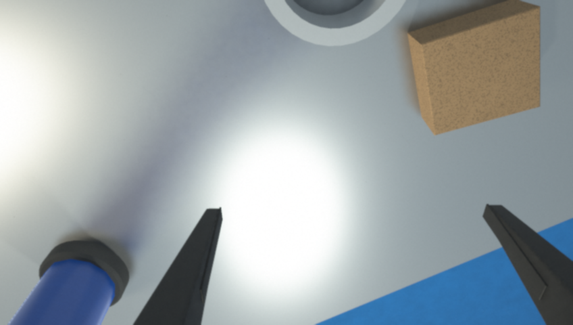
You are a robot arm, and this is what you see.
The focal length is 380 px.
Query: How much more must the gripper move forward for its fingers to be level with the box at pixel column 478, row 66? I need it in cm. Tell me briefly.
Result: About 18.0 cm.
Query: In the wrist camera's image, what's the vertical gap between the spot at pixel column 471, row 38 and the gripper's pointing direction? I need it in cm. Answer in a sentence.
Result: The spot at pixel column 471, row 38 is 0.7 cm up.
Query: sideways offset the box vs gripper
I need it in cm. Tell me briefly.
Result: Estimate: 11.6 cm to the right.
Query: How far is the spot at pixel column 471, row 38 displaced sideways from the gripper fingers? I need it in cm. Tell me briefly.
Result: About 10.7 cm to the right.
